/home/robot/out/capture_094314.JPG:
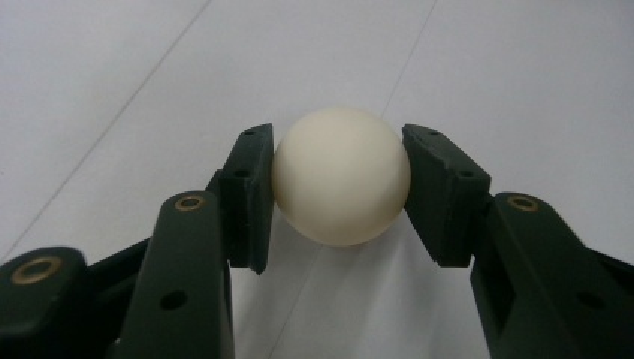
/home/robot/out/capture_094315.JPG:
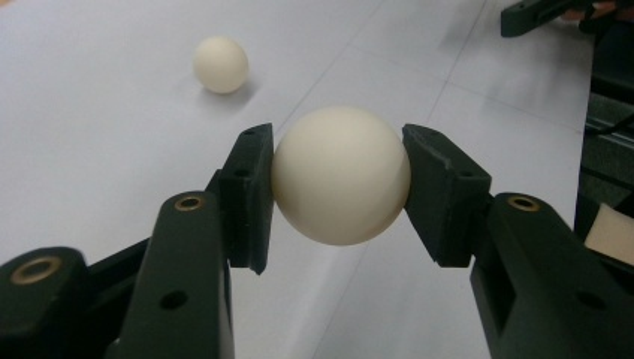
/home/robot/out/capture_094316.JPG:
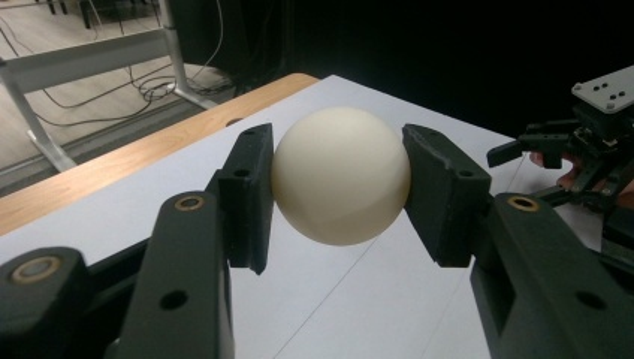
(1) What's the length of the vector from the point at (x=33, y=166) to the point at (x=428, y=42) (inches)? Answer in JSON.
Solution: {"estimate_in": 70.9}
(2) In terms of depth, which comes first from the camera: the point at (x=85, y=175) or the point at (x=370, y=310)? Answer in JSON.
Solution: {"estimate": "point at (x=370, y=310)"}
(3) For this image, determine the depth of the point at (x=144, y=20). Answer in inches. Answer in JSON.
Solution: {"estimate_in": 131.0}
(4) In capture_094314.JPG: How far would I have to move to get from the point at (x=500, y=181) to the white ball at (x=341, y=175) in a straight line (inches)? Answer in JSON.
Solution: {"estimate_in": 3.3}
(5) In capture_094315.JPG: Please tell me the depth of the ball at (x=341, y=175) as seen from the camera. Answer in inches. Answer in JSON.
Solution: {"estimate_in": 2.9}
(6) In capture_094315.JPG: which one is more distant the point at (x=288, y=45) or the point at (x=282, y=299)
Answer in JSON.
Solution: {"estimate": "point at (x=288, y=45)"}
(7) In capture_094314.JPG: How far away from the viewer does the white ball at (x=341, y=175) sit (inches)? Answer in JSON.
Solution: {"estimate_in": 2.8}
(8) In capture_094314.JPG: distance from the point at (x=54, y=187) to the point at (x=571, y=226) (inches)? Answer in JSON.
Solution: {"estimate_in": 7.4}
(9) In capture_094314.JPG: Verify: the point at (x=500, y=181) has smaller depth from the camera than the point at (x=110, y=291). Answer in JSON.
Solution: {"estimate": false}
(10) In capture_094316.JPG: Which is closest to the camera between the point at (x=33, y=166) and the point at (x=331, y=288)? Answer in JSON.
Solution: {"estimate": "point at (x=331, y=288)"}
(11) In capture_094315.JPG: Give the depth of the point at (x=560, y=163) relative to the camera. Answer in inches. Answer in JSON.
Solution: {"estimate_in": 9.1}
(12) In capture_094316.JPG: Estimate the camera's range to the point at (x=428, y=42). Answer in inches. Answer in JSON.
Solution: {"estimate_in": 47.8}
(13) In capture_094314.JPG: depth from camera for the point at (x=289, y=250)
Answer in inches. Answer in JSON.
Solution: {"estimate_in": 4.4}
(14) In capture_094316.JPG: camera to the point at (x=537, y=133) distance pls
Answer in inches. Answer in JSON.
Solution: {"estimate_in": 15.4}
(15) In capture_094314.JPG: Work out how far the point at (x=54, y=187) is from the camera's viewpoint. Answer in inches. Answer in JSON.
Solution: {"estimate_in": 4.4}
